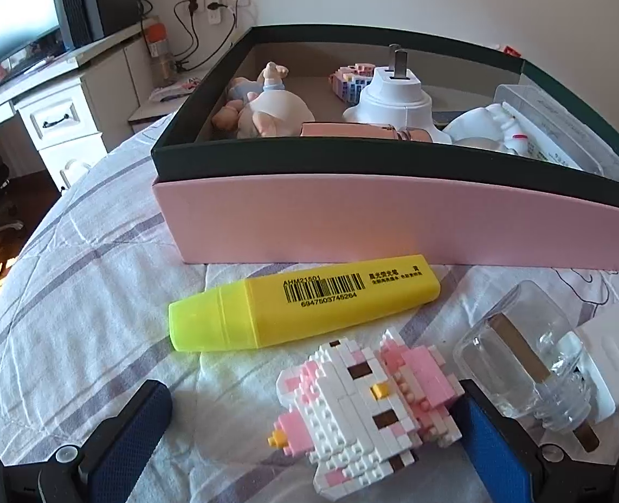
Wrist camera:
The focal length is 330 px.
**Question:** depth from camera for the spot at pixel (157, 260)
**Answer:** 14cm.

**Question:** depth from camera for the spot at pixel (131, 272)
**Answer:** 13cm.

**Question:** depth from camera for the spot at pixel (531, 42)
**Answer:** 94cm.

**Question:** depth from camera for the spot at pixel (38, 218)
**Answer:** 127cm.

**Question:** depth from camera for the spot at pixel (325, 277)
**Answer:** 12cm.

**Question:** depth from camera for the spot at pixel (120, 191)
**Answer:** 18cm.

